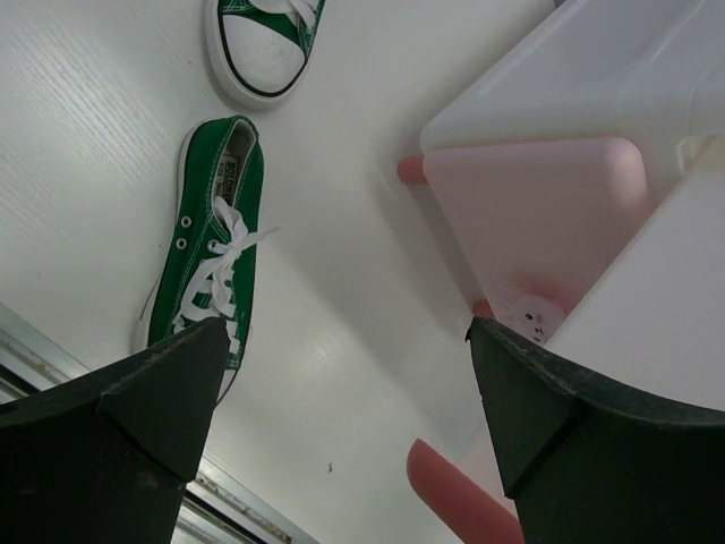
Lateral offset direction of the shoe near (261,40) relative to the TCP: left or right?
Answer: left
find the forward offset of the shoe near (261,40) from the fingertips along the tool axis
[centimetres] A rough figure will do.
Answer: 28 centimetres
